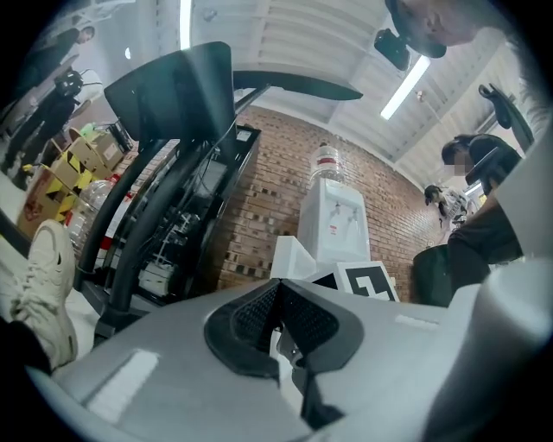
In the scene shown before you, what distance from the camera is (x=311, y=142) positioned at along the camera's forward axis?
144.9cm

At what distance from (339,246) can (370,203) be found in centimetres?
110.8

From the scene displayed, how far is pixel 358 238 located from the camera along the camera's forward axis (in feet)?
1.905

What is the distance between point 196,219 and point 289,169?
0.966 m

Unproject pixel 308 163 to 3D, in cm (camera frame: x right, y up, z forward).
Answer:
(30.6, 56.8, 126.0)

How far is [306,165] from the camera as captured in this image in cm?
124.3

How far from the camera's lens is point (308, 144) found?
4.637ft

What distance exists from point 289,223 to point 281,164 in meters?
0.583

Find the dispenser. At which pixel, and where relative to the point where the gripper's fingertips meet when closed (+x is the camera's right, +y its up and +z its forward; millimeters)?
(337, 220), offset (279, 45, 490)

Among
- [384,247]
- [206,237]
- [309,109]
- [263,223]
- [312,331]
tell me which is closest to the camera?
[312,331]

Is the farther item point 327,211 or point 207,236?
point 327,211

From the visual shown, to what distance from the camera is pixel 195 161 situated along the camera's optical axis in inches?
11.91

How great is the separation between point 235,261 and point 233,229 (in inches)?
7.72

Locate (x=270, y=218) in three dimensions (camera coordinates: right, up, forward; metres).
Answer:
(-0.052, 0.000, 0.918)

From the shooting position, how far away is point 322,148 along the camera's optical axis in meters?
0.900

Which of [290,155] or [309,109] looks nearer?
[290,155]

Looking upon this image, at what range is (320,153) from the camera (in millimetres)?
883

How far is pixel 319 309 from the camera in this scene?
6.6 cm
